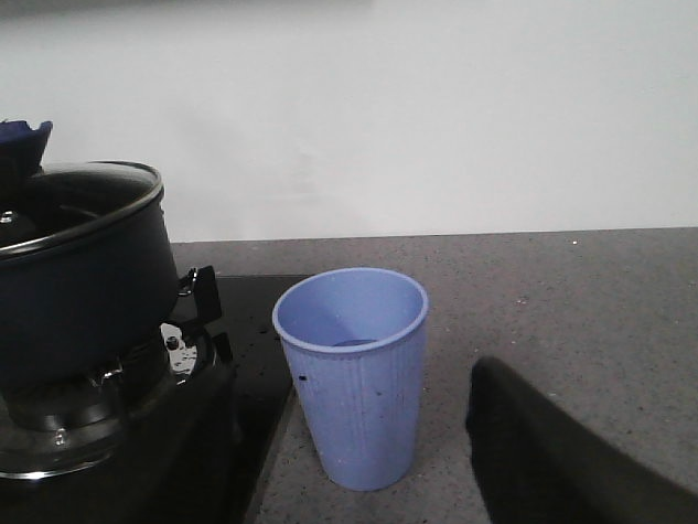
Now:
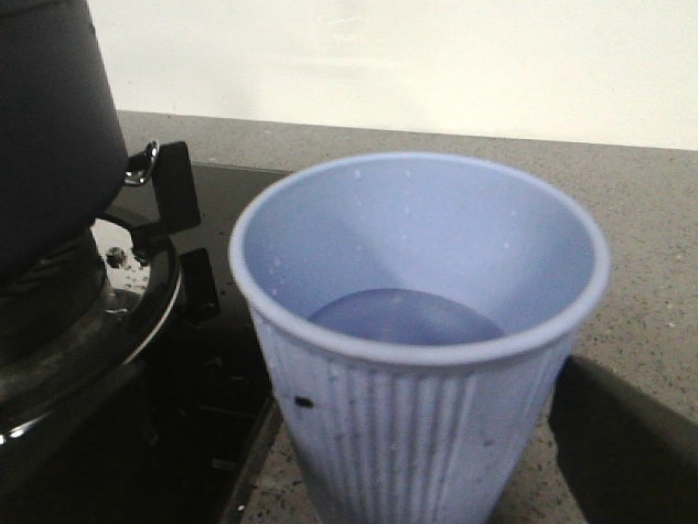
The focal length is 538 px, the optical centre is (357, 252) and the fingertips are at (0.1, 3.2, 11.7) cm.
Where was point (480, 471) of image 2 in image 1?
[380, 410]
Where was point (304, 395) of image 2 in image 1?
[303, 374]
